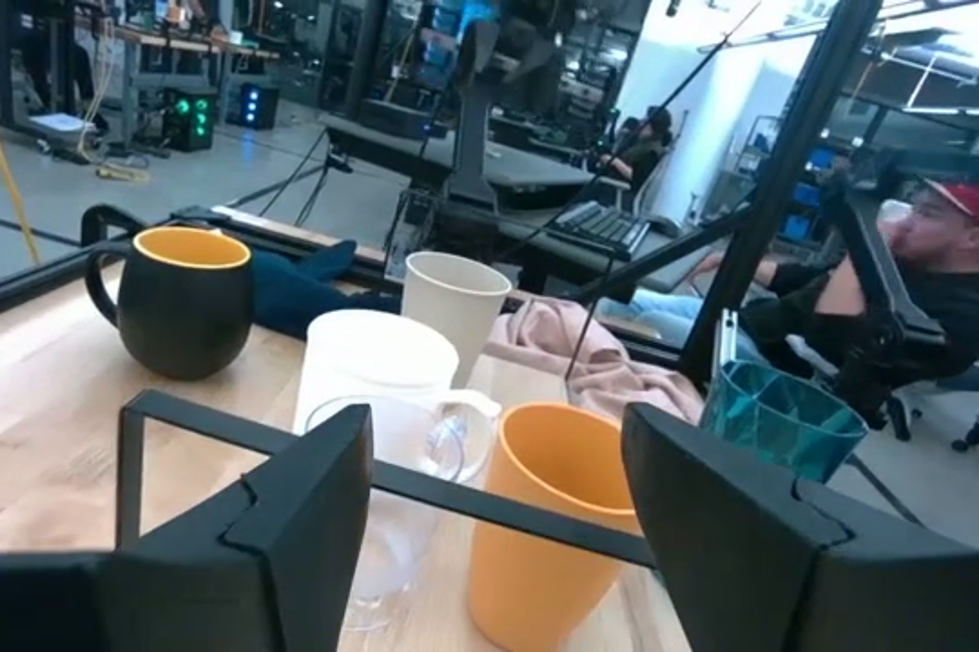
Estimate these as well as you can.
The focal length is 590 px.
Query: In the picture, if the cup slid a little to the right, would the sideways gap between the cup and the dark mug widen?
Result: Yes
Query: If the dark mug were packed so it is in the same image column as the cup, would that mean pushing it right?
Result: Yes
